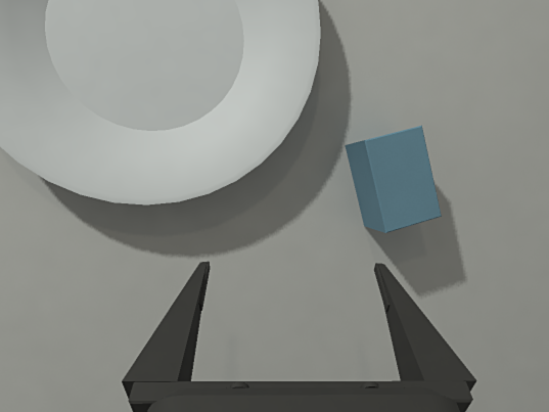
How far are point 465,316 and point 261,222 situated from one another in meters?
0.15

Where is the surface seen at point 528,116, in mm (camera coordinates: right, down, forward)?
(163, -58, 245)

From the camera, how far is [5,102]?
0.607ft

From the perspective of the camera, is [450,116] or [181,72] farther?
[450,116]

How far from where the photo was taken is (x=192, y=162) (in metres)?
0.20

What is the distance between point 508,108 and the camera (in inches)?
9.54

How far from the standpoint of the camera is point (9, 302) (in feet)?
0.68

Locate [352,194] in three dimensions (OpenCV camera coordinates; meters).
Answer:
(0.047, -0.007, 0.231)

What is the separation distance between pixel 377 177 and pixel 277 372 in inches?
5.10

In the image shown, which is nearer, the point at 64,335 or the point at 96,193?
the point at 96,193

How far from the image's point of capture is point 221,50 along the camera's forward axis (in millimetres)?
210

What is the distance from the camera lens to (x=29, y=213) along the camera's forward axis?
205mm

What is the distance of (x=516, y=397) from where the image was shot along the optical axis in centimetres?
25.8

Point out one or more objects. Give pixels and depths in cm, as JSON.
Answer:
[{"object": "block", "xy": [394, 180], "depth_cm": 20.0}, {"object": "plate", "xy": [137, 66], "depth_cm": 20.4}]

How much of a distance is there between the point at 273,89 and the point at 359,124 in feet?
0.19

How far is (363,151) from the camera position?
20.2 centimetres

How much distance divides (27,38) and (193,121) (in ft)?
0.29

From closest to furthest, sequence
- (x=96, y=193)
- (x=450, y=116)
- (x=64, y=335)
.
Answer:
(x=96, y=193) < (x=64, y=335) < (x=450, y=116)
